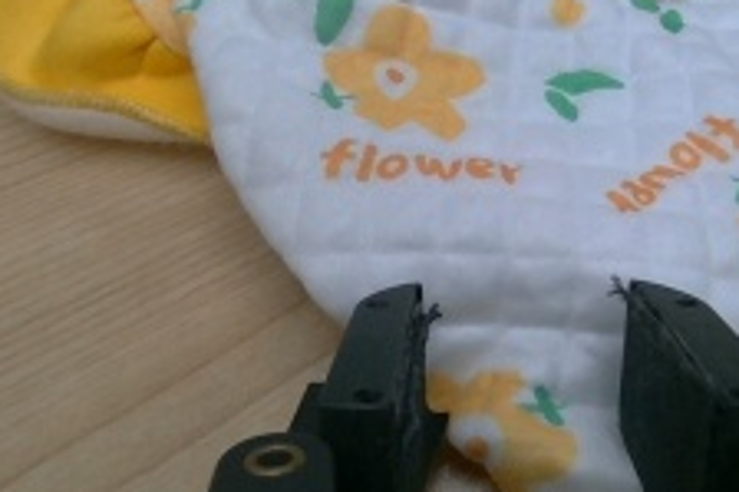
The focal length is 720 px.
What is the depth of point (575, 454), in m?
0.09
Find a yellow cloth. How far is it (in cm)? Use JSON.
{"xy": [70, 47], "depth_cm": 13.7}
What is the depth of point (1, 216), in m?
0.13
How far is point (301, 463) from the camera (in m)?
0.07
